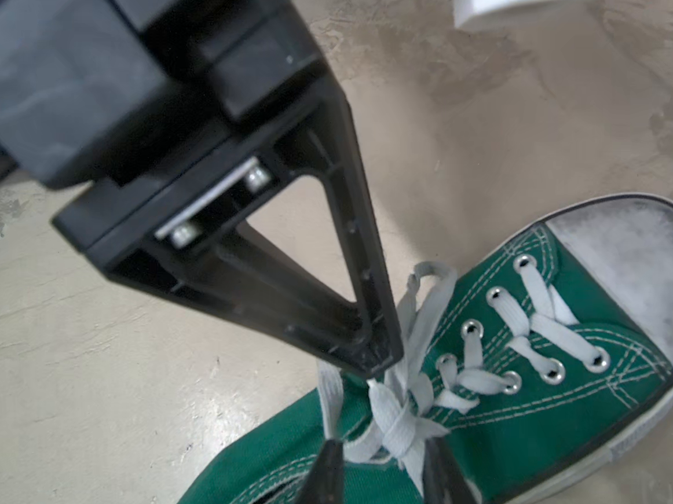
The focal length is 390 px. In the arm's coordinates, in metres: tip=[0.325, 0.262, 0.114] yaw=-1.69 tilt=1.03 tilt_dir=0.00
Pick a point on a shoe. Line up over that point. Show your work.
Shoe: pixel (557, 345)
Spot straight below the gripper: (403, 476)
Offset right in the picture ≈ 0.060 m
Offset up in the picture ≈ 0.041 m
Picture right, in the arm's axes = (cos(yaw), sin(yaw)) = (cos(-1.69), sin(-1.69)) = (-0.119, -0.993)
Picture up, in the arm's axes = (-sin(yaw), cos(yaw)) = (0.993, -0.119)
Move = offset right × picture right + offset up × picture up = 0.060 × (-0.119, -0.993) + 0.041 × (0.993, -0.119) = (0.034, -0.064) m
Goal = tip + move = (0.325, 0.262) + (0.034, -0.064) = (0.359, 0.198) m
Distance to move = √(0.034² + (-0.064)²) = 0.072 m
Already lined up (within 0.02 m)? 0.072 ≥ 0.02, so no
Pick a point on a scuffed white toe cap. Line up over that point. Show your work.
Scuffed white toe cap: pixel (642, 244)
Spot straight below the gripper: (403, 476)
Offset right in the picture ≈ 0.101 m
Offset up in the picture ≈ 0.077 m
Picture right, in the arm's axes = (cos(yaw), sin(yaw)) = (cos(-1.69), sin(-1.69)) = (-0.119, -0.993)
Picture up, in the arm's axes = (-sin(yaw), cos(yaw)) = (0.993, -0.119)
Move = offset right × picture right + offset up × picture up = 0.101 × (-0.119, -0.993) + 0.077 × (0.993, -0.119) = (0.064, -0.109) m
Goal = tip + move = (0.325, 0.262) + (0.064, -0.109) = (0.389, 0.153) m
Distance to move = √(0.064² + (-0.109)²) = 0.126 m
Already lined up (within 0.02 m)? 0.126 ≥ 0.02, so no
